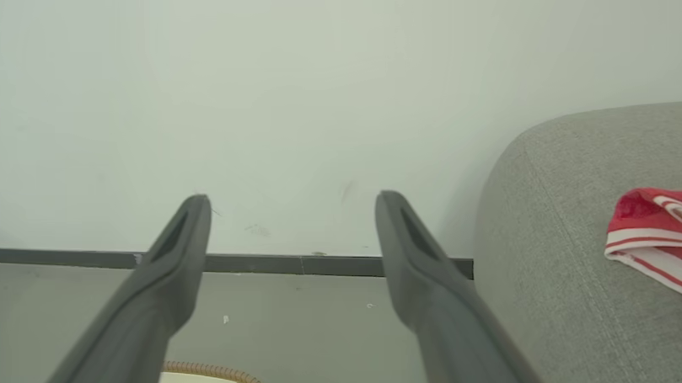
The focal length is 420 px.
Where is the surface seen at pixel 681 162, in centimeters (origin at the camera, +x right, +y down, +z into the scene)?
(25.4, -2.2, 35.1)

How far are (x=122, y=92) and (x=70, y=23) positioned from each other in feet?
0.38

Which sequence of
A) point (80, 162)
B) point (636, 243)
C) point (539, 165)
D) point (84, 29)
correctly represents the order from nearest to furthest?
point (636, 243)
point (539, 165)
point (84, 29)
point (80, 162)

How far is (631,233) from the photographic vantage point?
0.29 meters

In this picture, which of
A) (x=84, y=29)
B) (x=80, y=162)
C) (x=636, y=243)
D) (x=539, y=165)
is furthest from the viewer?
(x=80, y=162)

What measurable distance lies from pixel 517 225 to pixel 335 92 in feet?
0.90

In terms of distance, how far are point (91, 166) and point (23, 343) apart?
0.37 meters

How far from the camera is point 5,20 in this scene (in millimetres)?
537

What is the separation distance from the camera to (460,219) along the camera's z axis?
0.66 m

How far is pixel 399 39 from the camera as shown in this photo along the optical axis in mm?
508

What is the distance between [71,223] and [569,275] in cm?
84.8

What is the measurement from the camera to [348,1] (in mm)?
486

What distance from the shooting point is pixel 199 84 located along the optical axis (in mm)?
568

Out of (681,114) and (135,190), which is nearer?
(681,114)

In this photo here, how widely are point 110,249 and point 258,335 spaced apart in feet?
1.27

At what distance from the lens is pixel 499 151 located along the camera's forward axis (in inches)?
22.92

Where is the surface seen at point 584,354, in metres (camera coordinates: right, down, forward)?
(0.148, 0.101, 0.280)

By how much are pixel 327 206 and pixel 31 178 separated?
577mm

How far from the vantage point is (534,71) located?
51.5 centimetres

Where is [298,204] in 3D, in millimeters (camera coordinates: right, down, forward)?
(-69, 20, 680)

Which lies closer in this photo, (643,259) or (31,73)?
(643,259)

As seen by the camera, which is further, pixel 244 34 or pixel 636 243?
pixel 244 34

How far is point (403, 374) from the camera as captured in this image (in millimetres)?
608
